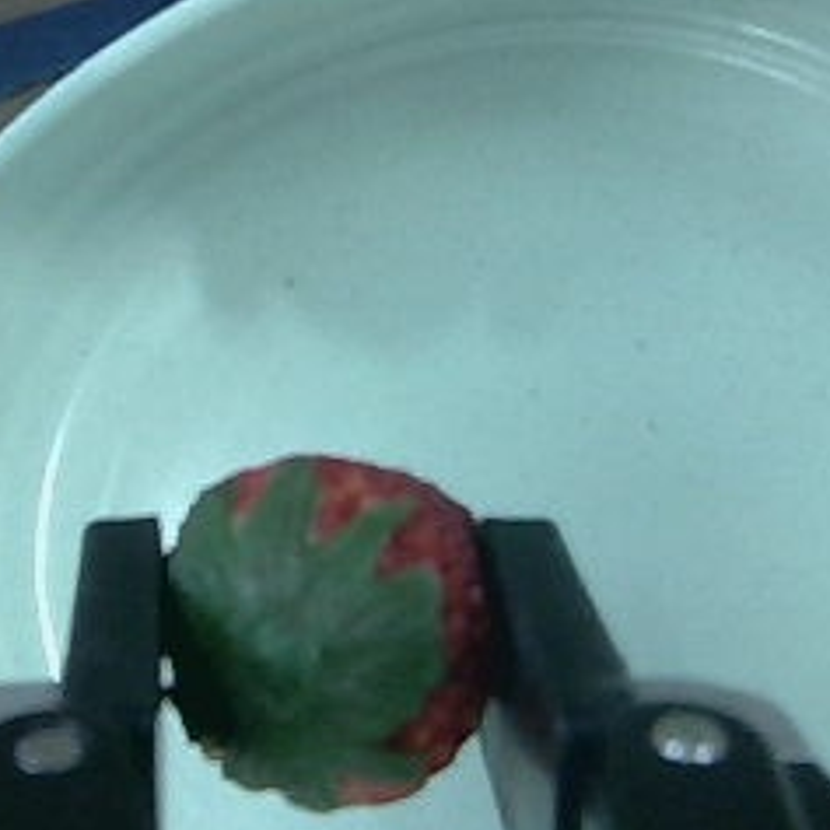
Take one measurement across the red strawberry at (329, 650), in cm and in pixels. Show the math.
True span ≈ 3.1 cm
Endpoints: (329, 457), (329, 807)
Span in pixels = 807 − 457 = 350 px
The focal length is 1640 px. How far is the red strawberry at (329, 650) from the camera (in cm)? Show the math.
Distance = focal length × true span ÷ span in pixels = 1640 × 3.1 ÷ 350 = 14.5 cm
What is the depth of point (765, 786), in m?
0.105
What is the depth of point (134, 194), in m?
0.197
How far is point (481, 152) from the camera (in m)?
0.203
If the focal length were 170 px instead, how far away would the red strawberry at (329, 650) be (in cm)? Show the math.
Distance = focal length × true span ÷ span in pixels = 170 × 3.1 ÷ 350 = 1.5 cm
